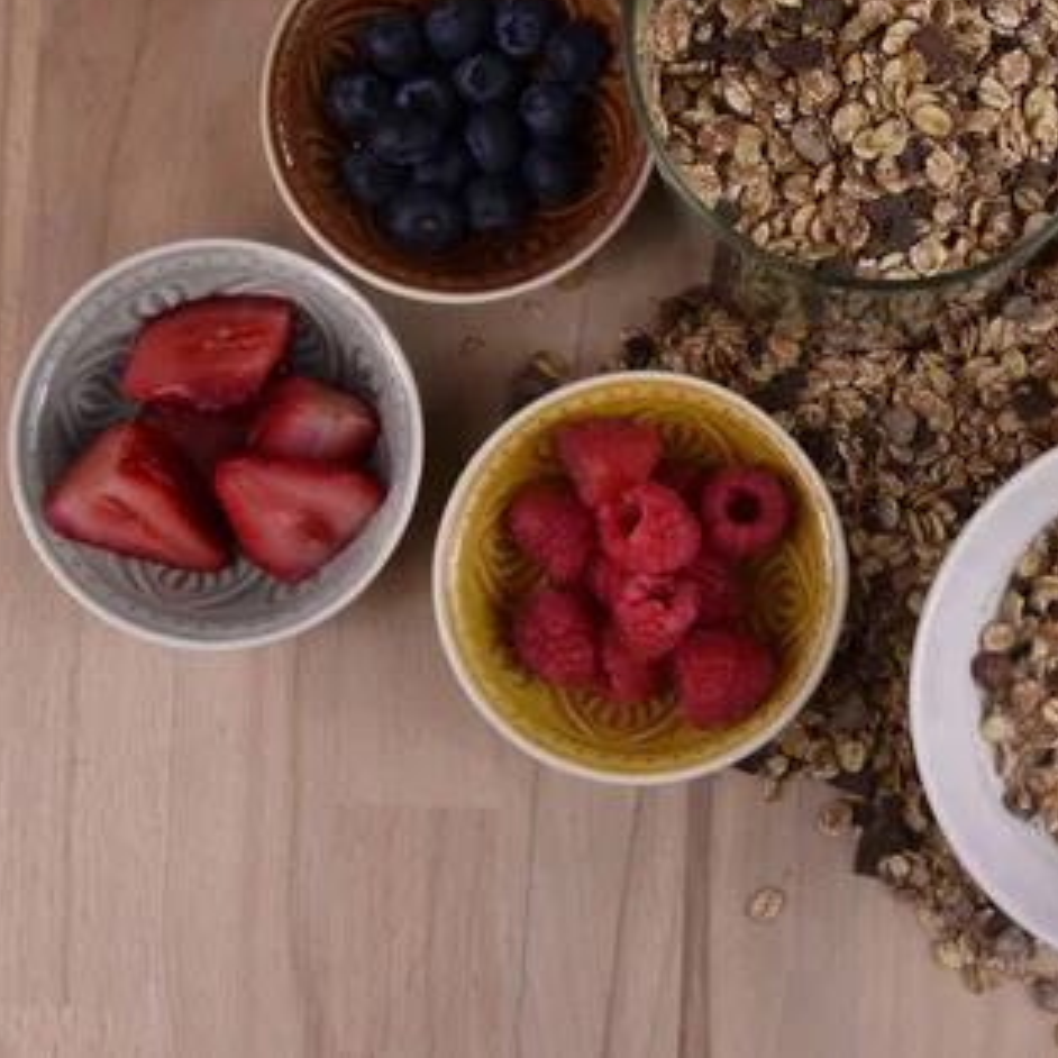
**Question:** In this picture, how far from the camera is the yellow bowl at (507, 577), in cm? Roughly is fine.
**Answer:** 67 centimeters

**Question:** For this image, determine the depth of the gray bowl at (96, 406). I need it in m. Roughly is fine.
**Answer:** 0.68 meters

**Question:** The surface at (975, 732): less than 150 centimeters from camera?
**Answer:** Yes

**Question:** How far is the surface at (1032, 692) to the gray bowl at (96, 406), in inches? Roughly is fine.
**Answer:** 10 inches

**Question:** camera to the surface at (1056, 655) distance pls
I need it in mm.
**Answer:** 650 millimeters

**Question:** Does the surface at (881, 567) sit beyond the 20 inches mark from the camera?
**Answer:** Yes

